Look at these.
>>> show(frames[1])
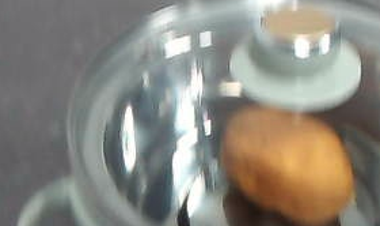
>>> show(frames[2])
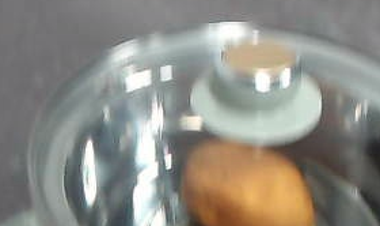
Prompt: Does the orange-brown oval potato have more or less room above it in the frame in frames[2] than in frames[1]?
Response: more

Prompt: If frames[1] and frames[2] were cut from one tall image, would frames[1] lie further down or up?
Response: down

